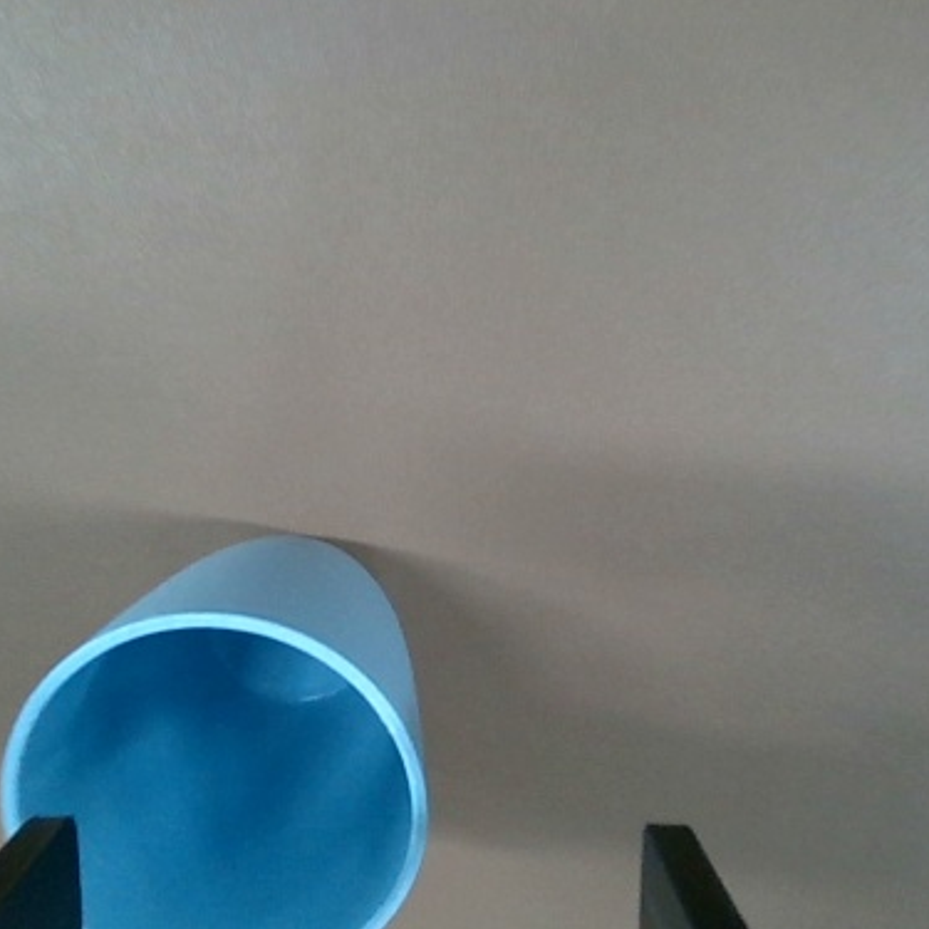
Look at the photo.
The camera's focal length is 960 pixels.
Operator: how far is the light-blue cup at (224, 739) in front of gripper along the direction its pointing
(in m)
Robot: 0.094 metres
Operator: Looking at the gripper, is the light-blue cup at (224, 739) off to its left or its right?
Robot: left
